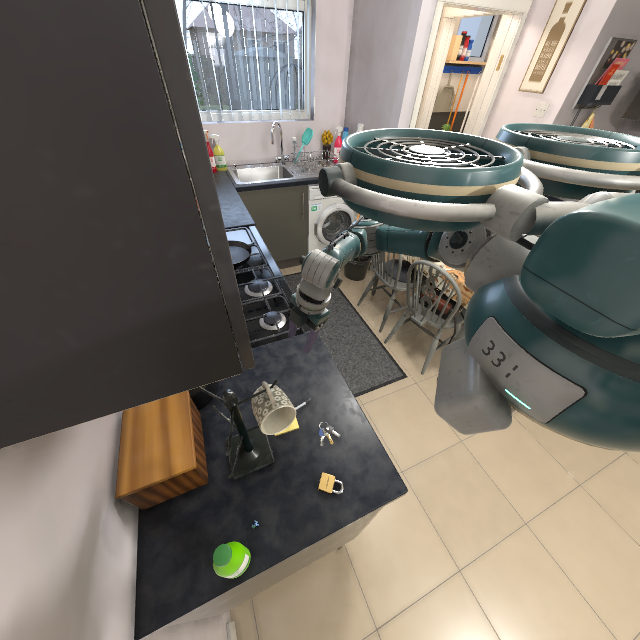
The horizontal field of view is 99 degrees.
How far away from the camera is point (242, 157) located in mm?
2585

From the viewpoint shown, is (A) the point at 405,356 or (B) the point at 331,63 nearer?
(A) the point at 405,356

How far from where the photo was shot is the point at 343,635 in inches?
43.39

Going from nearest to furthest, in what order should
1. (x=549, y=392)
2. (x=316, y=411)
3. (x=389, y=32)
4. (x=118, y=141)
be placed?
(x=118, y=141), (x=549, y=392), (x=316, y=411), (x=389, y=32)

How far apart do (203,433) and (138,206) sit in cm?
71.0

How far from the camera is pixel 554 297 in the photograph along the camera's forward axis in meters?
0.248

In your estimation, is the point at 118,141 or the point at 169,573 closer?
the point at 118,141

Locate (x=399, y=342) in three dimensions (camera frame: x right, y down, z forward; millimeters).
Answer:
(667, 189, 2259)

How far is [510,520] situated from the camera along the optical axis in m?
1.402

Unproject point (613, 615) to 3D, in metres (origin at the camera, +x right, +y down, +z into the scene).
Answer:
(1.275, 1.284, 1.171)

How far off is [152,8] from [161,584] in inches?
33.42

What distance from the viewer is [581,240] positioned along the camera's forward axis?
0.220 meters

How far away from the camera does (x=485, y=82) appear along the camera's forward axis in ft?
7.352

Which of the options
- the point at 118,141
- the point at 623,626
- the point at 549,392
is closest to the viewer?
the point at 118,141

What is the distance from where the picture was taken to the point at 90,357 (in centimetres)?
29.3

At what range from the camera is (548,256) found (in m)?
0.244

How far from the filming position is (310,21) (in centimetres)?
221.8

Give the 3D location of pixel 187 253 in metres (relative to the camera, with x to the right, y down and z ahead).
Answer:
(-0.128, -0.064, 0.261)

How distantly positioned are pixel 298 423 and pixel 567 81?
2.779m

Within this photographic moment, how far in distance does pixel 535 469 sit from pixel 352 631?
4.243 feet

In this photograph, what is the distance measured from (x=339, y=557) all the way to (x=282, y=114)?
3.362 m

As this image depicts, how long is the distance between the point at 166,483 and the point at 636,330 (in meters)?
0.780

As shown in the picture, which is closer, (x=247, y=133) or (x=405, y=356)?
(x=405, y=356)
